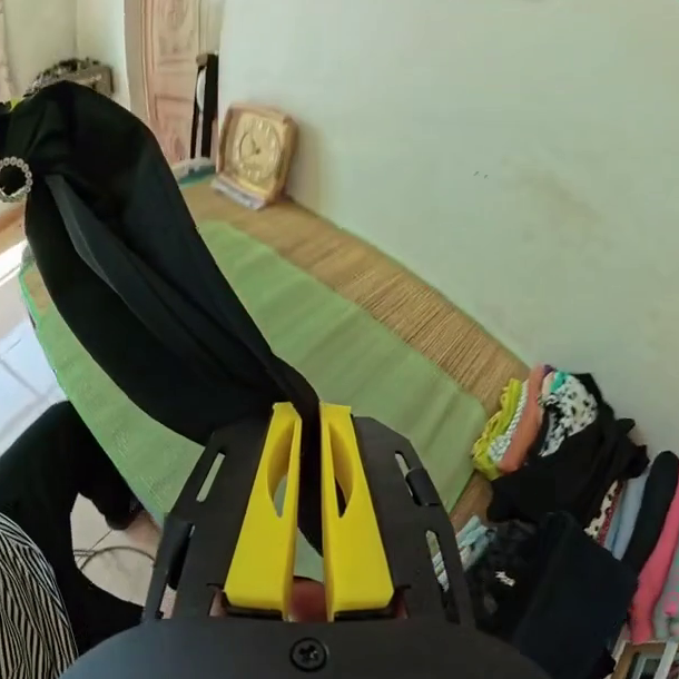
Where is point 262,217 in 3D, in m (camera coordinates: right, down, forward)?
(-0.224, -0.375, 0.907)

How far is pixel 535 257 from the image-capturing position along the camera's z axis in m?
0.646

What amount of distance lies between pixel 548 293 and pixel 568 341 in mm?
127

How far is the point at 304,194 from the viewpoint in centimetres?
97.0

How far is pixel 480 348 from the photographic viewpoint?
29.45 inches

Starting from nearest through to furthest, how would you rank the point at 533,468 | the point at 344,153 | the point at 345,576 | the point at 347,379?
the point at 345,576
the point at 533,468
the point at 347,379
the point at 344,153

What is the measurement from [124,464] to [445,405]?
613 millimetres

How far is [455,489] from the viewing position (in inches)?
19.71

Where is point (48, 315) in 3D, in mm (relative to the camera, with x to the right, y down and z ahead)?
(-691, -103, 555)

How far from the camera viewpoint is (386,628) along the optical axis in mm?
39

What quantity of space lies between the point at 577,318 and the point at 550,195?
0.924 feet

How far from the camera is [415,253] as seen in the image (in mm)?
841

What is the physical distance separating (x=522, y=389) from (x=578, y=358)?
195 millimetres

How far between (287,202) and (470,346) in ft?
2.361

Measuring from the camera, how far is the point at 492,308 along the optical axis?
2.521 ft

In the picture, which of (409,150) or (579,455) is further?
(409,150)

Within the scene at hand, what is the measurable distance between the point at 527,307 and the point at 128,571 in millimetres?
1495

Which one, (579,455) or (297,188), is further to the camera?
(297,188)

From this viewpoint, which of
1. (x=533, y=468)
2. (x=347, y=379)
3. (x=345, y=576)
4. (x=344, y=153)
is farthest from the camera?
(x=344, y=153)

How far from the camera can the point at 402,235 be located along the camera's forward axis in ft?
2.764

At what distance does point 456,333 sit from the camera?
760mm

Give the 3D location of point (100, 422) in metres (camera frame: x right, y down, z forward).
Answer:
(-0.418, 0.125, 0.430)
